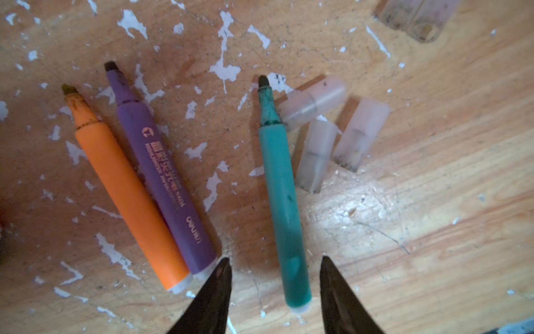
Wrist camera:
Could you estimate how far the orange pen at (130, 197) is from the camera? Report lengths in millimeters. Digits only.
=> 102
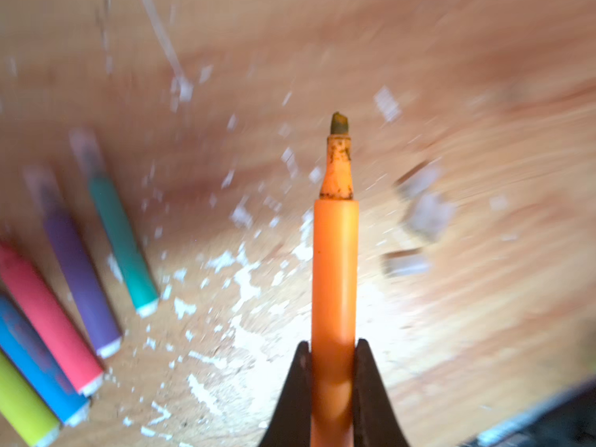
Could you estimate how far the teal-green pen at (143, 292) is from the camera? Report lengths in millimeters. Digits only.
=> 196
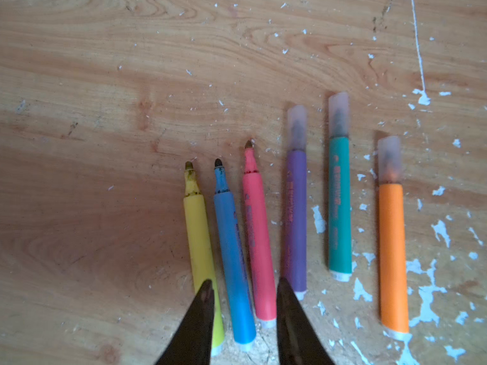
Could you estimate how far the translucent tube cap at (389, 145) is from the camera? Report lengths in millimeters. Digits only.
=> 172
